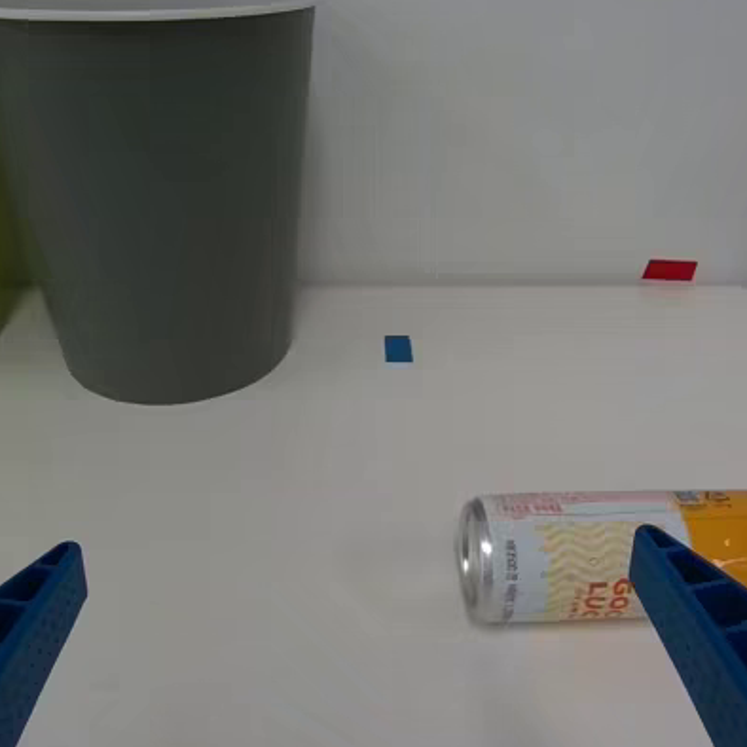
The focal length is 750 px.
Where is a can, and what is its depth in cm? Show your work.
Location: (562, 562)
Edge pixels: (625, 494), (627, 619)
Span in the image = √((627 − 625)² + (619 − 494)²) = 125 px
Physical span ≈ 5.2 cm
Distance = focal length × physical span ÷ span in the image = 750 × 5.2 ÷ 125 = 31.2 cm
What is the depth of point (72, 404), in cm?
45.9
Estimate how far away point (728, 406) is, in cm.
47.4
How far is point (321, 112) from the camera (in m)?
0.553
